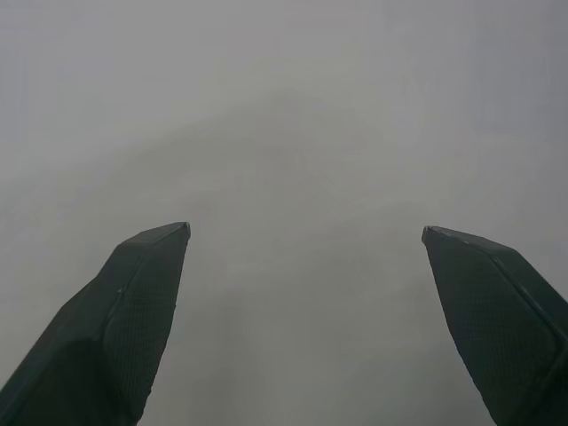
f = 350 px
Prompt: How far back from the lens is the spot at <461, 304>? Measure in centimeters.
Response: 8.2 cm or so.

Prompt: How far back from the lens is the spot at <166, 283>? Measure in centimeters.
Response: 8.1 cm or so.

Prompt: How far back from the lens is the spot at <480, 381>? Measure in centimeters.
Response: 7.3 cm or so.

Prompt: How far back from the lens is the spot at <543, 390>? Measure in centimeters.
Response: 5.8 cm or so.

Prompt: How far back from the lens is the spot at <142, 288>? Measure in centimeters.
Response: 6.8 cm or so.

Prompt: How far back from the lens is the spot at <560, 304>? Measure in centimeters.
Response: 6.0 cm or so.

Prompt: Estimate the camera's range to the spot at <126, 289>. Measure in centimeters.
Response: The depth is 6.3 cm.

